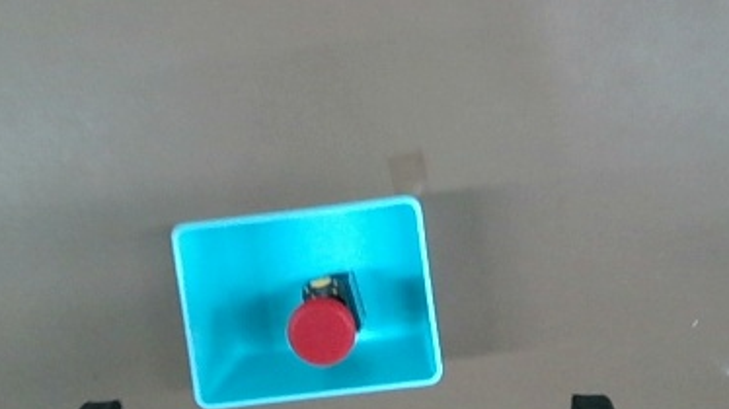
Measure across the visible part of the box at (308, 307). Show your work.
Actual size ≈ 12.2 cm
Edge pixels: (296, 211), (320, 398)
Size in the image = √((320 - 296)² + (398 - 211)²) = 189 px
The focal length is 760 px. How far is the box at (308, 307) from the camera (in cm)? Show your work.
Depth = focal length · actual size / size in the image = 760 · 12.2 / 189 = 49.1 cm
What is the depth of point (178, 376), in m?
0.507
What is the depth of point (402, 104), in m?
0.493
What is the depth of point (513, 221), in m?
0.494
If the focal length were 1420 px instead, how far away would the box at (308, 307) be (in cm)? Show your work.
Depth = focal length · actual size / size in the image = 1420 · 12.2 / 189 = 91.7 cm
